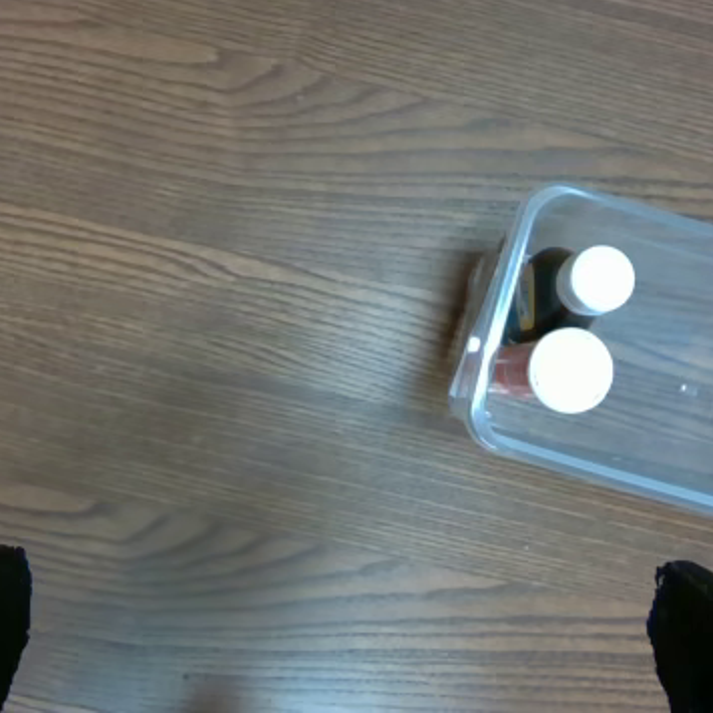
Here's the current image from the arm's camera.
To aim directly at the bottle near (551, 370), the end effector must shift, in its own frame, down.
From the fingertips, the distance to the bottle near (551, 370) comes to 19.3 cm.
